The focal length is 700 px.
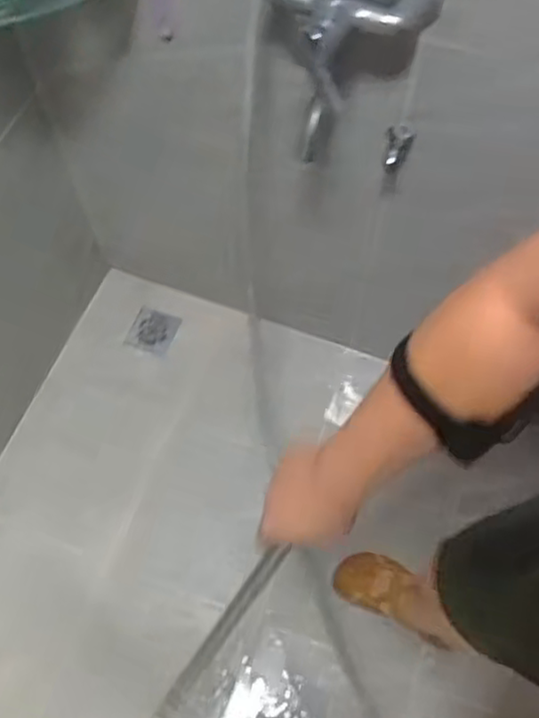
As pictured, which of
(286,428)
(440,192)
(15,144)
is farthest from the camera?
(286,428)

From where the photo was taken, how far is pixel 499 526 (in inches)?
29.19

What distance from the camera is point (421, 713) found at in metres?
1.36

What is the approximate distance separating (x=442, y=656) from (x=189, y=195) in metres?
1.00

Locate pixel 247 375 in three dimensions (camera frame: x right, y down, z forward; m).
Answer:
(-0.047, 0.030, 1.597)

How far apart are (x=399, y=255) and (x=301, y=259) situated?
0.20m

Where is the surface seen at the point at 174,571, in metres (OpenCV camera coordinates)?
(-0.184, 0.410, 1.459)

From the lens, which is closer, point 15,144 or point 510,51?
point 510,51

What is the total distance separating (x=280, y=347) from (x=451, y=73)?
90.4cm

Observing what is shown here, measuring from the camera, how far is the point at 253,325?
1.64m

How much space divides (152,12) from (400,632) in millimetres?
1179

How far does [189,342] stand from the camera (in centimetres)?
165.2

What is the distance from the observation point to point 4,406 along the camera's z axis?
1579mm

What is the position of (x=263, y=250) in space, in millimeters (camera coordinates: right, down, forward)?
(-11, -225, 1400)

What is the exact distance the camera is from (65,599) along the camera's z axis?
1426 mm

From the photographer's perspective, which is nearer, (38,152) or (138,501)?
(38,152)

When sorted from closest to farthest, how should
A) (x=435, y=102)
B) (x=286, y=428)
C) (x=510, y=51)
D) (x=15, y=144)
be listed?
(x=510, y=51) → (x=435, y=102) → (x=15, y=144) → (x=286, y=428)

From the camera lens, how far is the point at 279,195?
1216mm

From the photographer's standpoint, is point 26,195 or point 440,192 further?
point 26,195

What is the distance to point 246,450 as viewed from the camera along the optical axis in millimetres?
1558

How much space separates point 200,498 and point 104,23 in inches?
37.87

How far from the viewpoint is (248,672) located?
1378 millimetres

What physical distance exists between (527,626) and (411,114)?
61.7 centimetres
